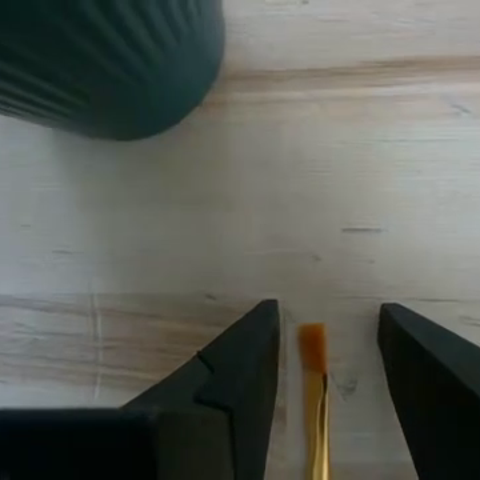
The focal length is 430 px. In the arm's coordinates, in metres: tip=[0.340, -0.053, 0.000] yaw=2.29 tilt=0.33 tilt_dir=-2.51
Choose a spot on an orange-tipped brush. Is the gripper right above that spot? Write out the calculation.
Orange-tipped brush: pixel (315, 387)
Where the gripper would land: (330, 319)
Gap right in the picture: about -0.004 m
Gap up in the picture: about -0.017 m
Picture right, in the arm's axes = (cos(yaw), sin(yaw)) = (cos(2.29), sin(2.29)) = (-0.659, 0.752)
Picture up, in the arm's axes = (-sin(yaw), cos(yaw)) = (-0.752, -0.659)
Move = gap right * picture right + gap up * picture up = -0.004 * (-0.659, 0.752) + (-0.017) * (-0.752, -0.659) = (0.015, 0.008) m
New position = tip + move = (0.340, -0.053) + (0.015, 0.008) = (0.355, -0.045) m
Length of the move = sqrt(0.015^2 + 0.008^2) = 0.017 m
Lined up (within 0.02 m)? 0.017 < 0.02, so yes
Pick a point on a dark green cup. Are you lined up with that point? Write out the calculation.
Dark green cup: pixel (47, 60)
Where the gripper would land: (330, 319)
Gap right in the picture: about -0.045 m
Gap up in the picture: about 0.046 m
Picture right, in the arm's axes = (cos(yaw), sin(yaw)) = (cos(2.29), sin(2.29)) = (-0.659, 0.752)
Picture up, in the arm's axes = (-sin(yaw), cos(yaw)) = (-0.752, -0.659)
Move = gap right * picture right + gap up * picture up = -0.045 * (-0.659, 0.752) + 0.046 * (-0.752, -0.659) = (-0.005, -0.064) m
New position = tip + move = (0.340, -0.053) + (-0.005, -0.064) = (0.335, -0.117) m
Length of the move = sqrt((-0.005)^2 + (-0.064)^2) = 0.064 m
Lined up (within 0.02 m)? 0.064 >= 0.02, so no
